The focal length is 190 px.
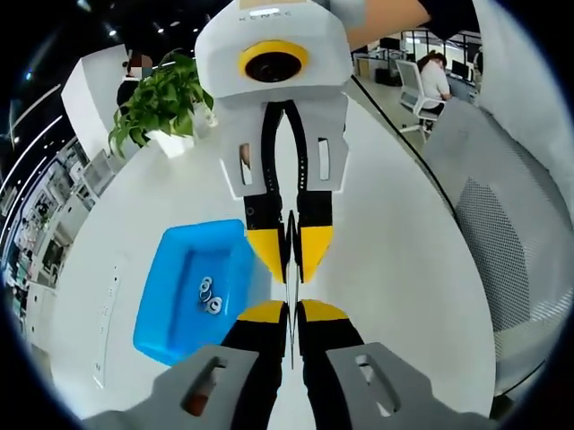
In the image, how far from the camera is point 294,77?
0.069 metres

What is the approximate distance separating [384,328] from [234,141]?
20.5 cm

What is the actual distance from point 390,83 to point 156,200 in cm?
547.0

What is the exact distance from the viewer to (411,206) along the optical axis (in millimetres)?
236

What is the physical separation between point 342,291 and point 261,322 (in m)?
0.125

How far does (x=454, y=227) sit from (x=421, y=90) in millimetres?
1787

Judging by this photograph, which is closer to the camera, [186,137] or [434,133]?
[434,133]

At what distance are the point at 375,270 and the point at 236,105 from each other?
0.663ft

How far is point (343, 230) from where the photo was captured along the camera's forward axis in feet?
0.764

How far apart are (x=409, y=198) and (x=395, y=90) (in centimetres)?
488.3

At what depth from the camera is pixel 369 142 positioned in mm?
366

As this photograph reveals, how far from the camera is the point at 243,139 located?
0.108 metres

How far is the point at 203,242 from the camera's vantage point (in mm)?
230

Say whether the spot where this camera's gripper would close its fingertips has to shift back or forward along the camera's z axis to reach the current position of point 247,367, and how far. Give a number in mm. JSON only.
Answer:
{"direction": "back", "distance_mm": 69}

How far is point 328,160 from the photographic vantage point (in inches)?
4.34

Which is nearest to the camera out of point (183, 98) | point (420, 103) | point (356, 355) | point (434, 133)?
point (356, 355)

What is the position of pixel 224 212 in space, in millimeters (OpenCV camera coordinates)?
(-107, -5, 294)

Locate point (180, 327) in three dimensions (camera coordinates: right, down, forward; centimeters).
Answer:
(-13.4, 13.5, 17.2)

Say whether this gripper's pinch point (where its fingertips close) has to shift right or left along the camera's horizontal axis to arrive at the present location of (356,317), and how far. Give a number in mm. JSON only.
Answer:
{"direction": "right", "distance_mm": 61}

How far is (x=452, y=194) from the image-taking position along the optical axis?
23.1 centimetres

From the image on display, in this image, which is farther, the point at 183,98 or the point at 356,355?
the point at 183,98

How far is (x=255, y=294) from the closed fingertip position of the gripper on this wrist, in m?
0.095

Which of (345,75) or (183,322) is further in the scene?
(183,322)

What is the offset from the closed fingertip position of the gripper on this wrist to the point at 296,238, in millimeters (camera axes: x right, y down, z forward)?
(0, -43, 14)

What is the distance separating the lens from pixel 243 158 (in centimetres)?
11.4

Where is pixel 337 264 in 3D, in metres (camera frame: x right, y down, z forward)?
(0.052, 0.055, 0.204)

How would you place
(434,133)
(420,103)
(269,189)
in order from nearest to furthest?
1. (269,189)
2. (434,133)
3. (420,103)
